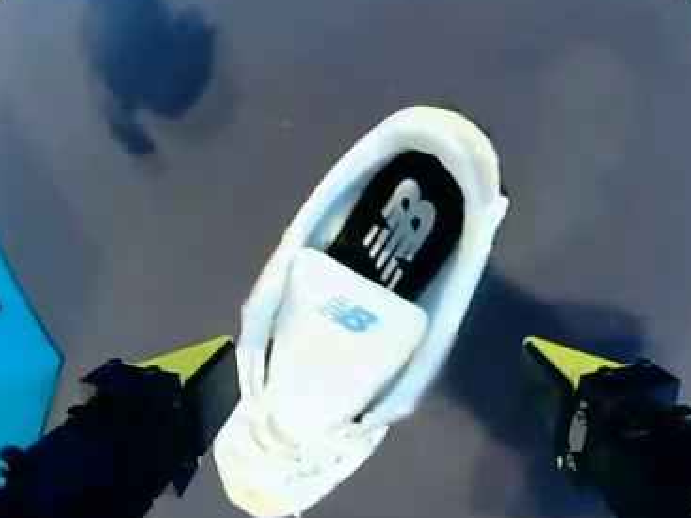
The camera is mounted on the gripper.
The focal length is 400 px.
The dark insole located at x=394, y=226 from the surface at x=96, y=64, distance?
14.1 in
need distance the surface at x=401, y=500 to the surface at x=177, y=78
15.3 in
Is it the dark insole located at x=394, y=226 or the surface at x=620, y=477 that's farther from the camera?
the dark insole located at x=394, y=226
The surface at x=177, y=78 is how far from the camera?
11.7 in
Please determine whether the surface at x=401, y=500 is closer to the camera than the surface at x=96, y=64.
yes
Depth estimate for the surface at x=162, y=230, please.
11.9 in
